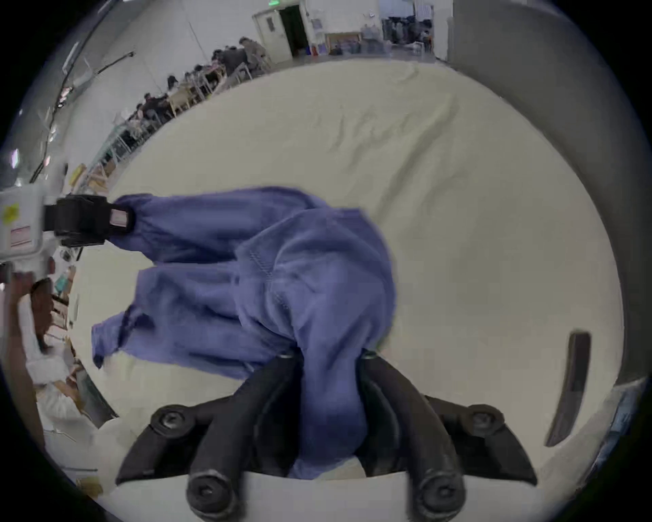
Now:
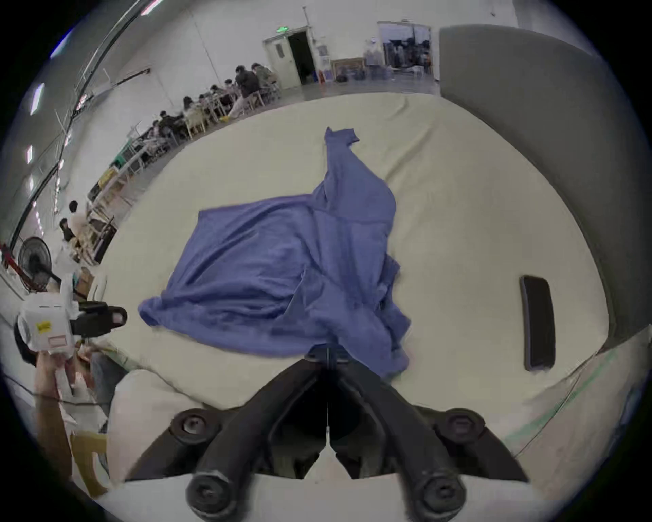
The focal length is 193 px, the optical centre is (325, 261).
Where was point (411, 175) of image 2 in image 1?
[441, 165]
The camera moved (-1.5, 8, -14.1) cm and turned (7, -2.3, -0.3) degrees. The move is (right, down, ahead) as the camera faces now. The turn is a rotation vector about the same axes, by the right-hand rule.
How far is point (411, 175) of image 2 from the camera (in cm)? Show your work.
Match in image 1: (441, 165)
Lens distortion: too large to triangulate
Depth by eye ≈ 36.5 cm
